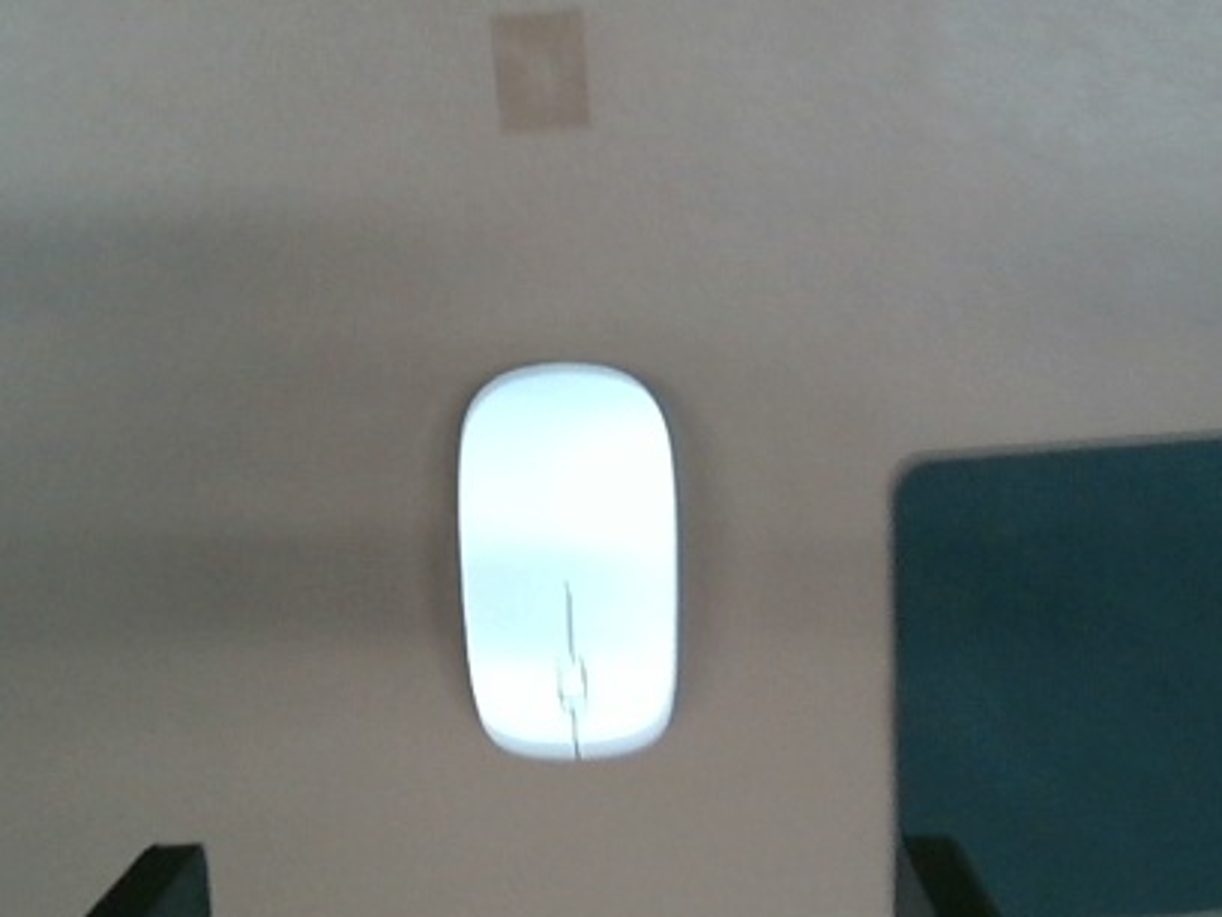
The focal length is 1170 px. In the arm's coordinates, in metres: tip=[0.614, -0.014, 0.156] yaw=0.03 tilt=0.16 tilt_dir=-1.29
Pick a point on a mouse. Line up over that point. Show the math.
Mouse: pixel (567, 462)
Spot straight below the gripper: (570, 507)
Offset right in the image ≈ -0.001 m
Offset up in the image ≈ 0.012 m
Image right, in the arm's axes = (cos(yaw), sin(yaw)) = (cos(0.03), sin(0.03)) = (1.000, 0.030)
Image up, in the arm's axes = (-sin(yaw), cos(yaw)) = (-0.030, 1.000)
Move = offset right × image right + offset up × image up = -0.001 × (1.000, 0.030) + 0.012 × (-0.030, 1.000) = (-0.001, 0.012) m
Target = tip + move = (0.614, -0.014) + (-0.001, 0.012) = (0.613, -0.002) m
Distance to move = √((-0.001)² + 0.012²) = 0.012 m
Lined up to begin with (within 0.02 m)? 0.012 < 0.02, so yes
